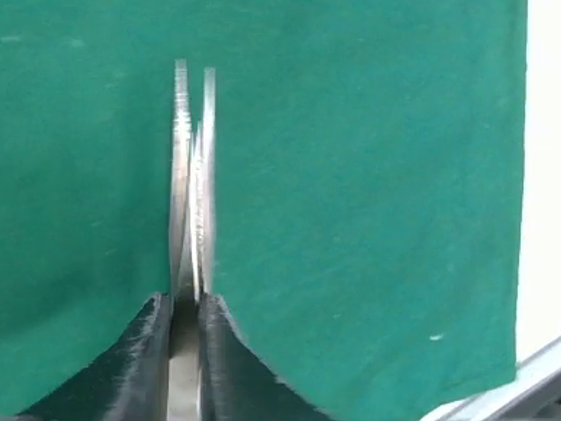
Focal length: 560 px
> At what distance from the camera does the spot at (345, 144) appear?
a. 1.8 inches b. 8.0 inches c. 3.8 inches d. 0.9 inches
b. 8.0 inches
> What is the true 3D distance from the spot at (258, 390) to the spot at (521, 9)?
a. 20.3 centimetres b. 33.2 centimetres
a. 20.3 centimetres
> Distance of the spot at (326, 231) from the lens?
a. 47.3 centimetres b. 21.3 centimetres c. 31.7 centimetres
b. 21.3 centimetres
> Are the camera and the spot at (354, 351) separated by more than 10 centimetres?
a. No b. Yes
b. Yes
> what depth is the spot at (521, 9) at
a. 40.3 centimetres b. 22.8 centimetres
b. 22.8 centimetres
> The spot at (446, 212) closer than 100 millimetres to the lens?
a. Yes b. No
b. No
